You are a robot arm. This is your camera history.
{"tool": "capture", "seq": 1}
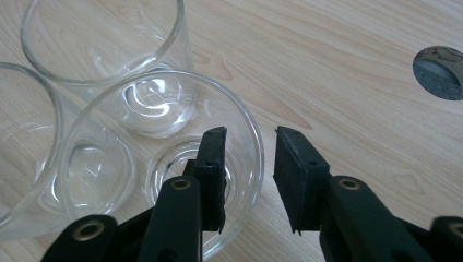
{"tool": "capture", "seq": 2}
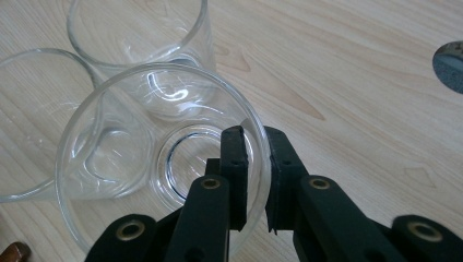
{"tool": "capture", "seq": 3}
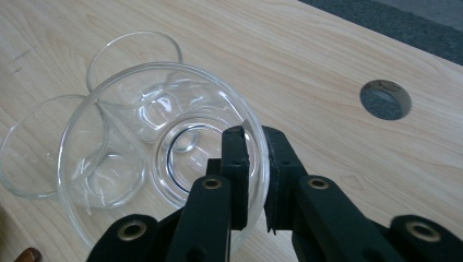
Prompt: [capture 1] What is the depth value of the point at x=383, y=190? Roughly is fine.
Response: 16 cm

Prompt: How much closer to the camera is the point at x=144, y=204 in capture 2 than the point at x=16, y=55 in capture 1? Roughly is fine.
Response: 4 cm

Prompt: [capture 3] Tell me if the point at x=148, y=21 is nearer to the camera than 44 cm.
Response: yes

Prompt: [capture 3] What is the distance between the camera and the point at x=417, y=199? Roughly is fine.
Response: 20 cm

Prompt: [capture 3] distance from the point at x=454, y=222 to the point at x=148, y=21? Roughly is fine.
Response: 39 cm

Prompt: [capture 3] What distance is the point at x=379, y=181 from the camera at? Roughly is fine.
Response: 21 cm

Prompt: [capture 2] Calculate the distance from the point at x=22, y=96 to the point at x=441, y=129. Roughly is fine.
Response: 34 cm

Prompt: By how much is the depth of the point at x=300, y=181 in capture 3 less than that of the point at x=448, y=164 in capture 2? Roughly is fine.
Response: 9 cm

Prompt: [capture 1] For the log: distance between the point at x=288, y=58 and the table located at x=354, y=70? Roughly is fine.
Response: 5 cm

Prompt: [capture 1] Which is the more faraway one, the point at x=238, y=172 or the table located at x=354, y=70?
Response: the table located at x=354, y=70

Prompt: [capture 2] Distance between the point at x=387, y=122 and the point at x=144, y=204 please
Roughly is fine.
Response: 19 cm

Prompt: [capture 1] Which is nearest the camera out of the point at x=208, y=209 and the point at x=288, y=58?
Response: the point at x=208, y=209

